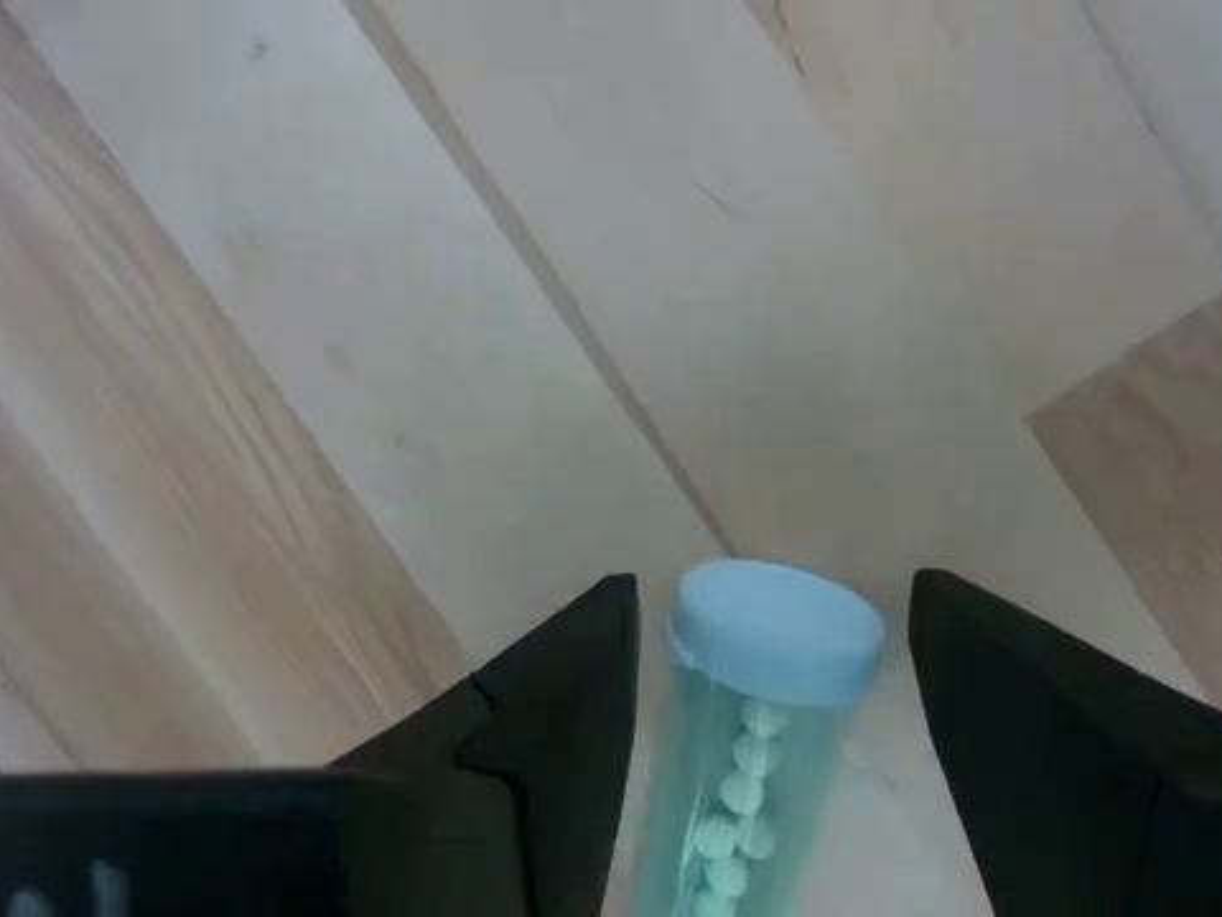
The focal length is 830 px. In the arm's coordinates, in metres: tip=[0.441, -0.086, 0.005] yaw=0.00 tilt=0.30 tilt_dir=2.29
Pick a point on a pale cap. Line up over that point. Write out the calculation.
Pale cap: at (777, 632)
Spot straight below the gripper: (774, 610)
Offset right in the picture ~ 0.002 m
Offset up in the picture ~ 0.000 m
Picture right, in the arm's axes = (cos(yaw), sin(yaw)) = (cos(0.00), sin(0.00)) = (1.000, 0.000)
Picture up, in the arm's axes = (-sin(yaw), cos(yaw)) = (0.000, 1.000)
Move = offset right * picture right + offset up * picture up = 0.002 * (1.000, 0.000) + 0.000 * (0.000, 1.000) = (0.002, 0.000) m
New position = tip + move = (0.441, -0.086) + (0.002, 0.000) = (0.443, -0.086) m
Length of the move = sqrt(0.002**2 + 0.000**2) = 0.002 m
Already lined up (within 0.02 m)? 0.002 < 0.02, so yes
